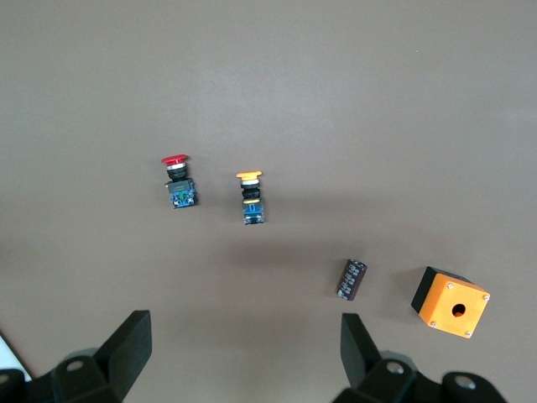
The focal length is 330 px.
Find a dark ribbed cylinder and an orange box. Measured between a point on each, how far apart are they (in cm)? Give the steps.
Dark ribbed cylinder: at (352, 279), depth ≈ 51.7 cm
Orange box: at (450, 302), depth ≈ 48.7 cm
Offset across the image ≈ 14.4 cm
Depth offset = 51.7 - 48.7 = 3.0 cm
Total distance = √(offset across the image² + depth offset²) = √(14.4² + 3.0²) = 14.7 cm
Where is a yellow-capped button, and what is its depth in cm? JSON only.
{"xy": [251, 197], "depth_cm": 49.5}
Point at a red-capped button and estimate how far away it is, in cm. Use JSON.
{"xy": [177, 180], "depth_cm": 49.4}
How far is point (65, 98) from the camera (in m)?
0.493
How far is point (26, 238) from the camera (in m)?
0.533
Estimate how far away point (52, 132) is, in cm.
50.1
